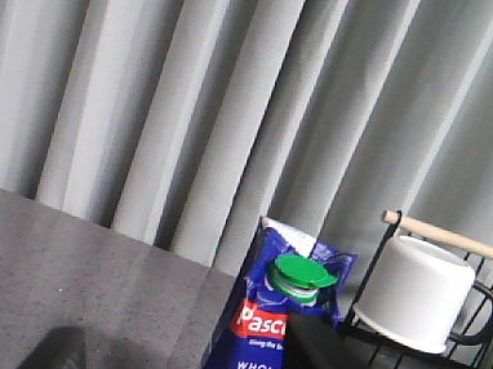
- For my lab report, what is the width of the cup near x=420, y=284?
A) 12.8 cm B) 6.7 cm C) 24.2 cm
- A
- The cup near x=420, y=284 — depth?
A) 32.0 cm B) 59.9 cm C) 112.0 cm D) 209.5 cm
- B
